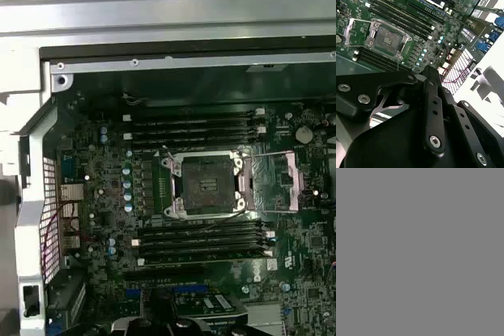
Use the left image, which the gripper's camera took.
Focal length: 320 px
Figure out whether pixel (314, 168) or pixel (132, 331) is nearer the camera.
Pixel (132, 331)

Please report the distance between the lens and pixel (121, 257). Report lengths in cm.
35.4 centimetres

What depth would a depth sensor at the camera report for pixel (189, 172) in cm?
36.6 centimetres

How far away from the viewer does pixel (326, 151) sit in cm?
39.0 centimetres

